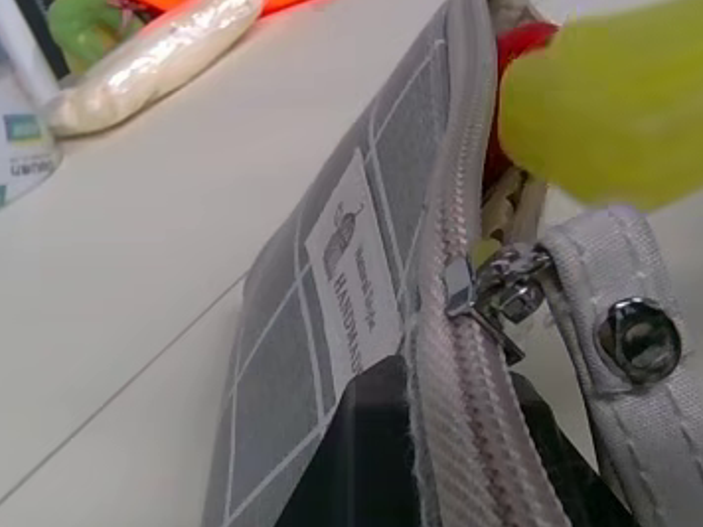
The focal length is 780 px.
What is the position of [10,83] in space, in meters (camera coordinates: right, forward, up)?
(-0.194, 0.451, 0.102)

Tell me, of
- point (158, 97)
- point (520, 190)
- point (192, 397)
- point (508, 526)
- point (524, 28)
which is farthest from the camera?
point (158, 97)

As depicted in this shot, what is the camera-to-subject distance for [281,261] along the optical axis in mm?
186

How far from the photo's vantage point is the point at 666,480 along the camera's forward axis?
6.9cm

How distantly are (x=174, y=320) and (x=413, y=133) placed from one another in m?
0.164

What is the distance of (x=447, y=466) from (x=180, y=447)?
17.0 centimetres

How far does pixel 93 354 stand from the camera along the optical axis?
279mm

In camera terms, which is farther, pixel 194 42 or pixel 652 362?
pixel 194 42

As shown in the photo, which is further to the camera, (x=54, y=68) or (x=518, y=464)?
(x=54, y=68)

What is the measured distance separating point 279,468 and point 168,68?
416mm

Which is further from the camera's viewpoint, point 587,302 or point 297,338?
point 297,338

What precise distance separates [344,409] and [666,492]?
0.031 m

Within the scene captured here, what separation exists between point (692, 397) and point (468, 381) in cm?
2.0

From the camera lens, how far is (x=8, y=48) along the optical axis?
55.4cm

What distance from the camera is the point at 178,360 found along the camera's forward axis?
0.852 ft

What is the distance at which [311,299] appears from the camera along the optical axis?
0.159m

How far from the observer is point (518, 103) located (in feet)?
0.326

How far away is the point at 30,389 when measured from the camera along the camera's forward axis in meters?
0.273

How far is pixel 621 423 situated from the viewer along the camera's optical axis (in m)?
0.068

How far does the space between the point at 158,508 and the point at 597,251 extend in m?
0.167

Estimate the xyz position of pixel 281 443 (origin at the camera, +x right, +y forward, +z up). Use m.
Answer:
(-0.014, 0.149, -0.035)

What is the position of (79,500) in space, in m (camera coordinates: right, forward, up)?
(-0.076, 0.215, -0.067)

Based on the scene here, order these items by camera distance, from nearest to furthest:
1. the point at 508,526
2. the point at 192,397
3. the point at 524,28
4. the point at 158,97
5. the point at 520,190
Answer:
the point at 508,526
the point at 520,190
the point at 524,28
the point at 192,397
the point at 158,97
